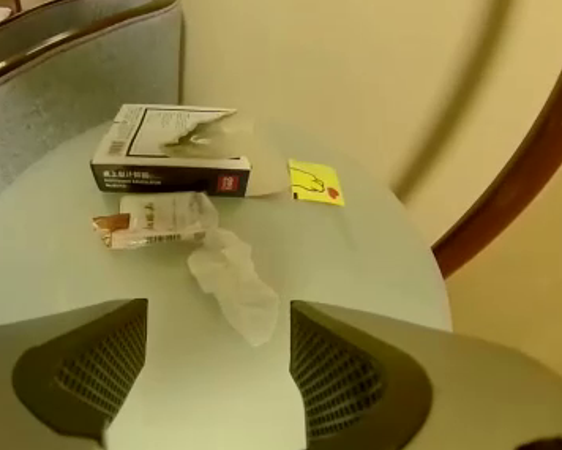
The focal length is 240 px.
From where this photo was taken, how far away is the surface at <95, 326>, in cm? 6.6 cm
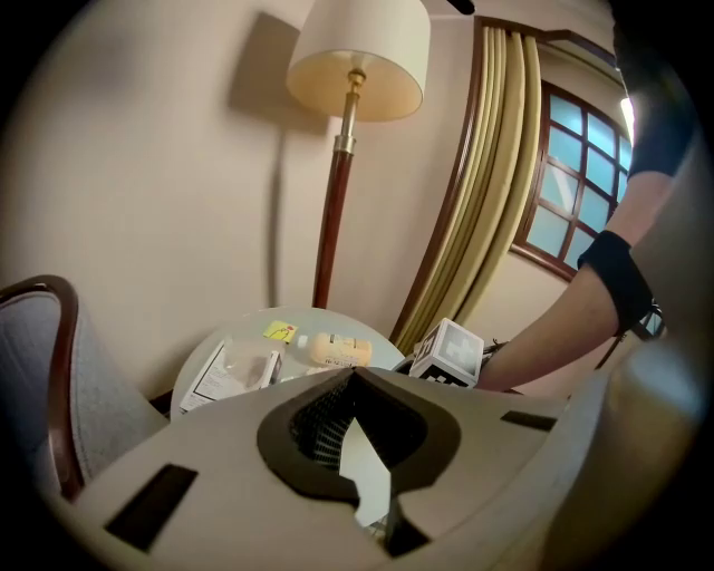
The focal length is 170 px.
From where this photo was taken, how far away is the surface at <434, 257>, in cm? 67.6 cm
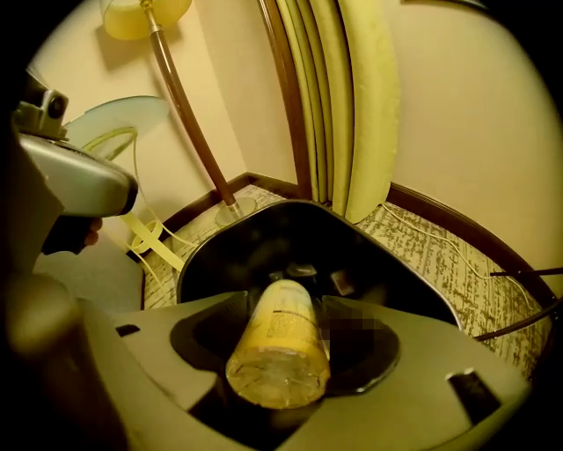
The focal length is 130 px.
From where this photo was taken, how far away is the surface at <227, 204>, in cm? 71.5 cm
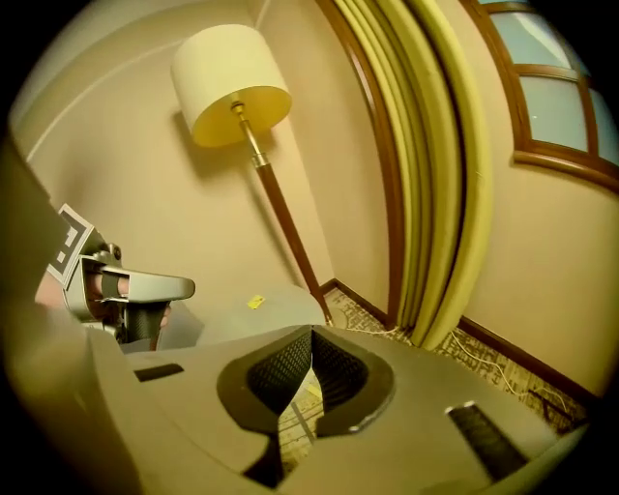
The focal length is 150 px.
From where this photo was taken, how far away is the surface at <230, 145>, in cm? 64.2 cm
